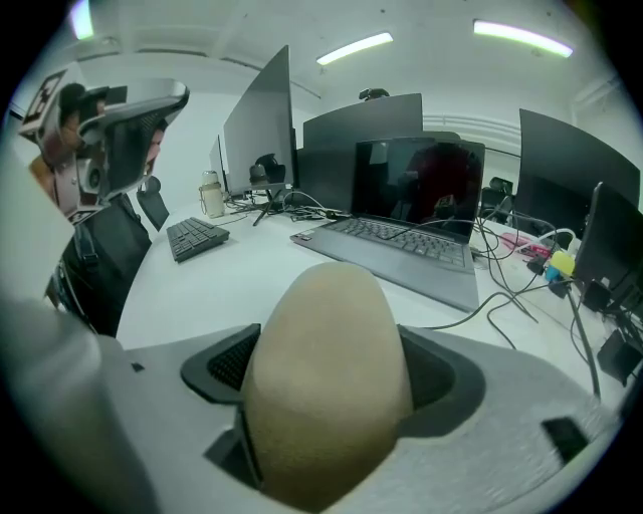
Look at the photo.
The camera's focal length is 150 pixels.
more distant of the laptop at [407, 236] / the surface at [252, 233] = surface at [252, 233]
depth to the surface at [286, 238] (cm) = 32.2
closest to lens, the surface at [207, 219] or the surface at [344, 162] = surface at [344, 162]
